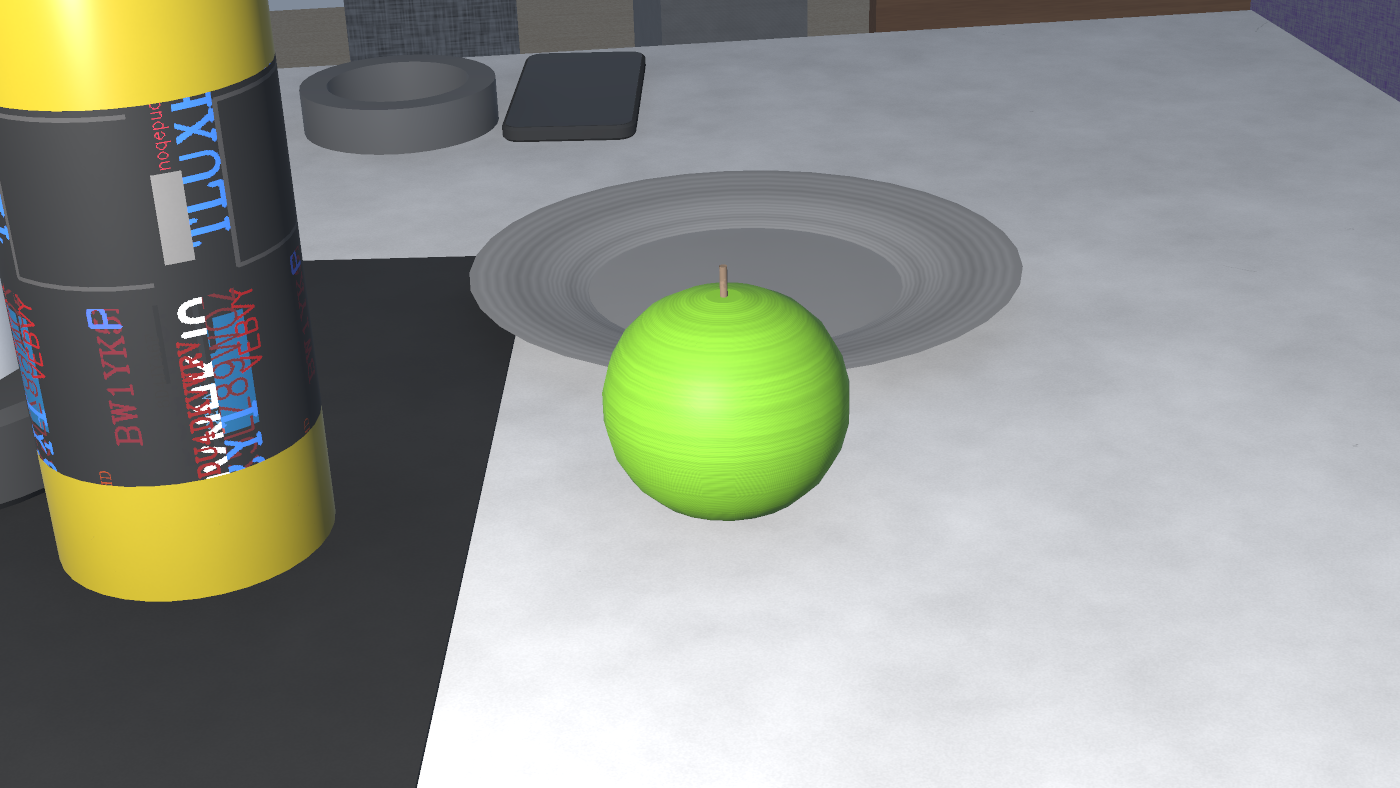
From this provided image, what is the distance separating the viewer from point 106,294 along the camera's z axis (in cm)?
51.5

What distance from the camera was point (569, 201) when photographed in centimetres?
83.0

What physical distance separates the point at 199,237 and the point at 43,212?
4.2 cm

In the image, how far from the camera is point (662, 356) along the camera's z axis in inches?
22.15

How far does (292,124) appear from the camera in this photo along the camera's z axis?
1001 millimetres

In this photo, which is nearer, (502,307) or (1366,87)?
(502,307)

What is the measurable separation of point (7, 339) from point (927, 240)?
14.70 inches

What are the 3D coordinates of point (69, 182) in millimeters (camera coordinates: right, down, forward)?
(-172, -58, 501)

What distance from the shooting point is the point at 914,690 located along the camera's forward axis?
510 mm

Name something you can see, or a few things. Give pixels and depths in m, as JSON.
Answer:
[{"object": "plate", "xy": [768, 235], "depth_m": 0.813}]

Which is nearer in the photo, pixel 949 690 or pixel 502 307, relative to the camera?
pixel 949 690

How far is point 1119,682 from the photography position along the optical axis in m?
0.51

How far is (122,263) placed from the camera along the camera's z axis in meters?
0.51

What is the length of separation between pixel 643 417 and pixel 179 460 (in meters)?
0.14

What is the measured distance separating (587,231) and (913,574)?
0.30m

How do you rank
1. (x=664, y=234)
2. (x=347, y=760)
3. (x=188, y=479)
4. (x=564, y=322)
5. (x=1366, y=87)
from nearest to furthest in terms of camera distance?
(x=347, y=760), (x=188, y=479), (x=564, y=322), (x=664, y=234), (x=1366, y=87)

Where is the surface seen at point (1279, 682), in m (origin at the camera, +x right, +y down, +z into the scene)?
(0.161, 0.080, 0.508)

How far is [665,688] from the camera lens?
0.51 meters
